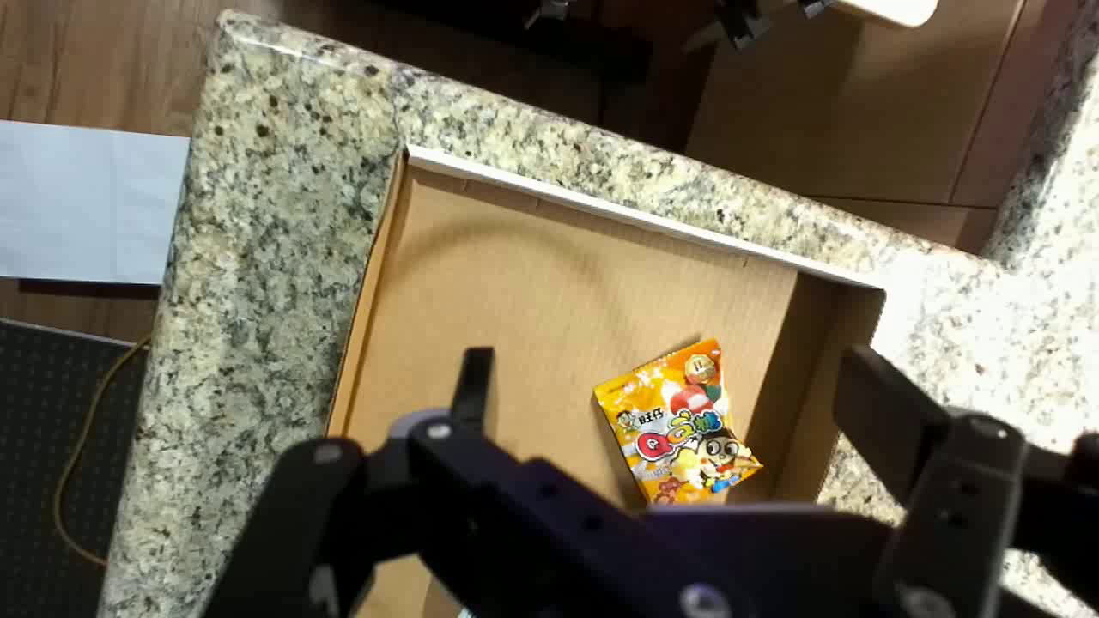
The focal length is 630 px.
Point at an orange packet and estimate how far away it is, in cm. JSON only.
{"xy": [674, 421], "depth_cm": 43.3}
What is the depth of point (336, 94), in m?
0.361
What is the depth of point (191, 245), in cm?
36.0
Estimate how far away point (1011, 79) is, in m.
0.625
